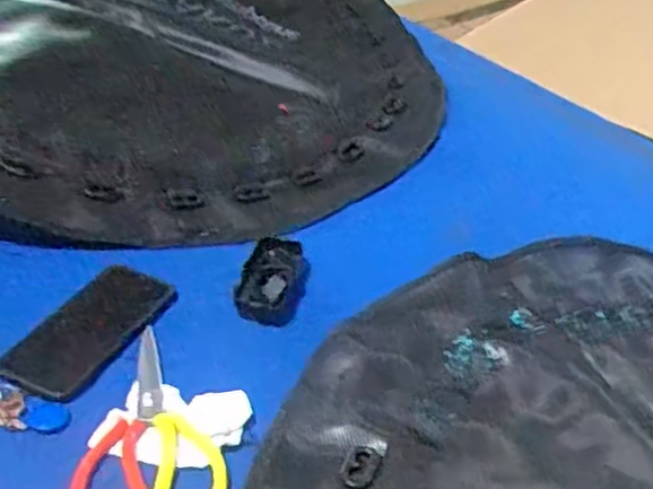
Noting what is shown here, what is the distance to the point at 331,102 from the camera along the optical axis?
1.109 meters

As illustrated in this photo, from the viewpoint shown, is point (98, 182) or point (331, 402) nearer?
point (331, 402)

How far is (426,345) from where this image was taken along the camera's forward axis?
0.703m

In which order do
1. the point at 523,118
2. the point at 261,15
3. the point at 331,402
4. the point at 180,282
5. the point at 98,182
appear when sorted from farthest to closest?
the point at 261,15
the point at 523,118
the point at 98,182
the point at 180,282
the point at 331,402

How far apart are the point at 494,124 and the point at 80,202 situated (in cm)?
55.6

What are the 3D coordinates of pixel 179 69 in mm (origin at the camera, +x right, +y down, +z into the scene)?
(-214, -254, 1112)

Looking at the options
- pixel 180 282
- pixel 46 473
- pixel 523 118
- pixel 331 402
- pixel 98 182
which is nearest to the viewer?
pixel 46 473

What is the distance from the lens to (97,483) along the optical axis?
58.2cm

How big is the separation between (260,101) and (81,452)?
0.626 meters

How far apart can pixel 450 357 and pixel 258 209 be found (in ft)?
1.000

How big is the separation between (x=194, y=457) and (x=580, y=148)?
0.754 metres

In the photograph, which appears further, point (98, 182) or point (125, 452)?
point (98, 182)

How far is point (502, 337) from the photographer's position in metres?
0.714

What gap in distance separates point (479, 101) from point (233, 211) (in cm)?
41.9

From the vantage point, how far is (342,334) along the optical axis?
2.338 ft

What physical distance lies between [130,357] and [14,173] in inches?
10.72

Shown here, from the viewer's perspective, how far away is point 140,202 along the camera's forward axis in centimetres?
85.2

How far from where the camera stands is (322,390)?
67.0cm

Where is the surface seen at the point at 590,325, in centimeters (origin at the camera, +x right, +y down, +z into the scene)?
(26.6, 8.2, 75.7)

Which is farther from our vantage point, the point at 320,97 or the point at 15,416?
the point at 320,97

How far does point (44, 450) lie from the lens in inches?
23.86

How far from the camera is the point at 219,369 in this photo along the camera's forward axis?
668 millimetres

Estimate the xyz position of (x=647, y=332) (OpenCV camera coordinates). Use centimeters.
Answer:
(32.6, 8.9, 76.1)
